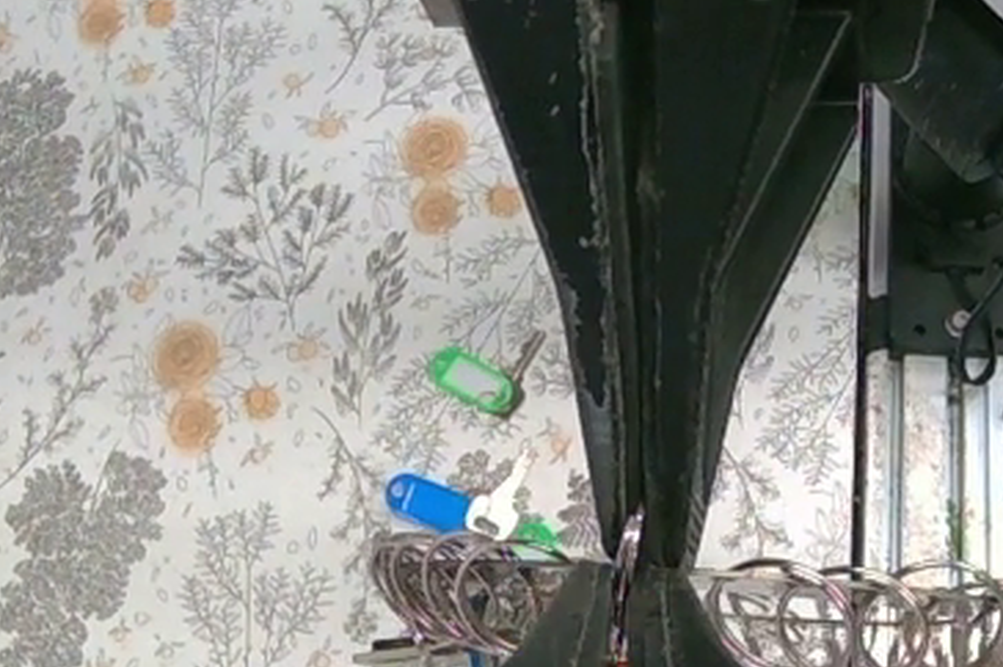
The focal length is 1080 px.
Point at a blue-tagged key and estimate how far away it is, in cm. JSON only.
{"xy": [428, 503], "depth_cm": 54.7}
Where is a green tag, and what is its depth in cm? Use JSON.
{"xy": [458, 373], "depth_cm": 57.2}
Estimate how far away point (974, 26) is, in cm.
43.6
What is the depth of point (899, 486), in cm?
53.7
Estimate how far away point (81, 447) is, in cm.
58.3
